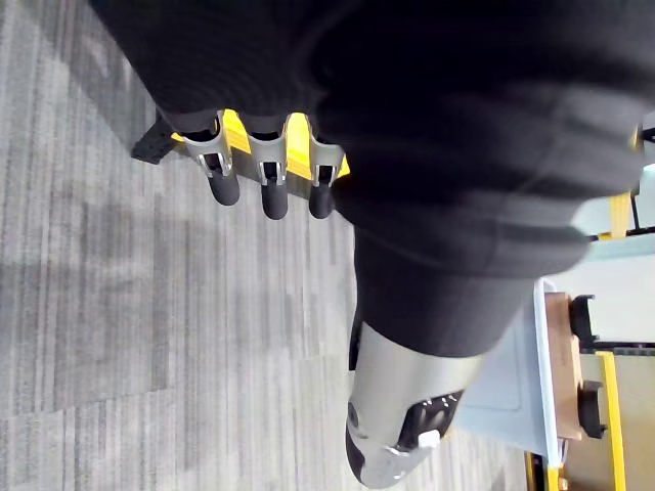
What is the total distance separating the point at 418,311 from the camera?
6.6 cm

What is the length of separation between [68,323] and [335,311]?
1.971 ft

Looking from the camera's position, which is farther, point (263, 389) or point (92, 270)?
point (263, 389)

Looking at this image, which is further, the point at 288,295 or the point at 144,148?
the point at 288,295

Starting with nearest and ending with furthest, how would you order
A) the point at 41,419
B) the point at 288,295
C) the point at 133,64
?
the point at 133,64, the point at 41,419, the point at 288,295

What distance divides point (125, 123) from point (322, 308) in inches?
23.83

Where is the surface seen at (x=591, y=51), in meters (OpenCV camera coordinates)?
(0.033, -0.027, 0.040)

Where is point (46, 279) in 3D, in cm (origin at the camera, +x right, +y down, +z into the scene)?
(-42.8, 3.5, 45.9)

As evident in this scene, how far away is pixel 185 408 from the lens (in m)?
0.582

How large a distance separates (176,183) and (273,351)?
1.388ft

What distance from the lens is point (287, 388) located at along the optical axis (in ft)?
2.470

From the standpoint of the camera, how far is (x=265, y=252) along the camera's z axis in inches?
29.36

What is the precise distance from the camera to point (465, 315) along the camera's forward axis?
0.062 metres

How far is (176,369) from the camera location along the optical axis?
0.577 metres

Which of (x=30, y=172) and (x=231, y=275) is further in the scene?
(x=231, y=275)

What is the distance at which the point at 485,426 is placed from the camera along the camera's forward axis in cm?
103.1

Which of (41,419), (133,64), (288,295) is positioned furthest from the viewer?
(288,295)

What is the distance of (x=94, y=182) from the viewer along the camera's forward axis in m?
0.511

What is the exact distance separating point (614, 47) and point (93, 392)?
0.660 m

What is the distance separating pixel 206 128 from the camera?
0.114m

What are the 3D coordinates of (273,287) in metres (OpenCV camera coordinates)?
(-0.152, 0.079, 0.755)

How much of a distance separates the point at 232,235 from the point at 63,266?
28.8cm

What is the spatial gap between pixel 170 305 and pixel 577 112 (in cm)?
64.6
